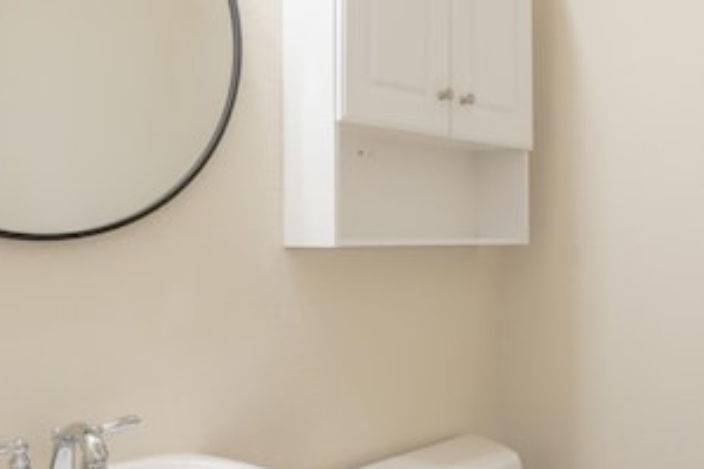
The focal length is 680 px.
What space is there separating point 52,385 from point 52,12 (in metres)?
0.54

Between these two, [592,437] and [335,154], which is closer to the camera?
[335,154]

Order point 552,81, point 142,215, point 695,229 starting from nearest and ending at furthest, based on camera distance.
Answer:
point 142,215 → point 695,229 → point 552,81

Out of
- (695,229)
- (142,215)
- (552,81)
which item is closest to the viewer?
(142,215)

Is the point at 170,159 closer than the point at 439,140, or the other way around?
the point at 170,159

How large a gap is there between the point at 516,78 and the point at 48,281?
1.01 meters

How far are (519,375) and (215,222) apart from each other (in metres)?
0.87

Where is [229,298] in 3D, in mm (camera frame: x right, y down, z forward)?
(-209, 111, 1212)

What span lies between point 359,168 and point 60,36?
0.58 meters

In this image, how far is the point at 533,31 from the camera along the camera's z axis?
1.63m

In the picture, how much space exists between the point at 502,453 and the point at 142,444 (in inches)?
29.3

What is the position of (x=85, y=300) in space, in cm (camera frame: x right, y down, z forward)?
(-39, 10, 106)

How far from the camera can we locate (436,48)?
1.33 metres

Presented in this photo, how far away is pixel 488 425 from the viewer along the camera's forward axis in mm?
1676

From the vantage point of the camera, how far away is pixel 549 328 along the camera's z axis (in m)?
1.59

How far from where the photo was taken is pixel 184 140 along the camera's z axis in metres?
1.15

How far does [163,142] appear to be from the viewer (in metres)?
1.12

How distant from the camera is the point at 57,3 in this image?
104 centimetres

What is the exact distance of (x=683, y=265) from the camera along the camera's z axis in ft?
4.46

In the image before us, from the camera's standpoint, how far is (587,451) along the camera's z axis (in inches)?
59.5

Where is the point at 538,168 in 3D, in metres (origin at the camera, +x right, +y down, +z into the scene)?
(0.45, -0.16, 1.61)

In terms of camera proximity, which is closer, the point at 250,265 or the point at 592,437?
the point at 250,265

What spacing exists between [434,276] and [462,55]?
1.62 feet
